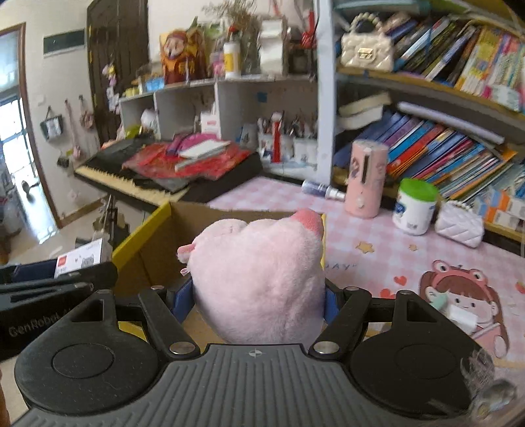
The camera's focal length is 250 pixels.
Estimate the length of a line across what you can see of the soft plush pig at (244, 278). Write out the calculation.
Actual size ≈ 6.3 cm
Edges: (192, 280), (324, 277)
Size in pixels = √((324 − 192)² + (280 − 277)²) = 132 px
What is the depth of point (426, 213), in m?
0.422
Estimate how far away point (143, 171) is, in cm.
69.6
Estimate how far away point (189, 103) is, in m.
1.127
